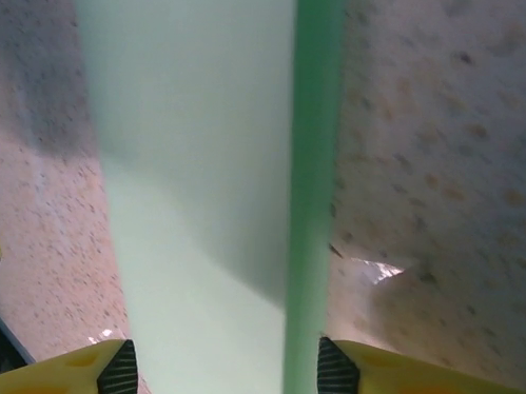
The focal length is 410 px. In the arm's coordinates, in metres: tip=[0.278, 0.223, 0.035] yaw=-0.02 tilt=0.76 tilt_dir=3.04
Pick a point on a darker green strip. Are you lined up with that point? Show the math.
Darker green strip: pixel (315, 160)
Where the gripper would land if it went straight down: (299, 303)
Offset right in the picture ~ 0.002 m
Offset up in the picture ~ 0.041 m
Picture right, in the arm's axes = (cos(yaw), sin(yaw)) = (cos(-0.02), sin(-0.02)) = (1.000, -0.020)
Picture up, in the arm's axes = (-sin(yaw), cos(yaw)) = (0.020, 1.000)
Move = offset right * picture right + offset up * picture up = 0.002 * (1.000, -0.020) + 0.041 * (0.020, 1.000) = (0.003, 0.041) m
Goal = tip + move = (0.278, 0.223) + (0.003, 0.041) = (0.281, 0.264) m
Distance to move = sqrt(0.003**2 + 0.041**2) = 0.041 m
Lined up (within 0.02 m)? 0.041 >= 0.02, so no
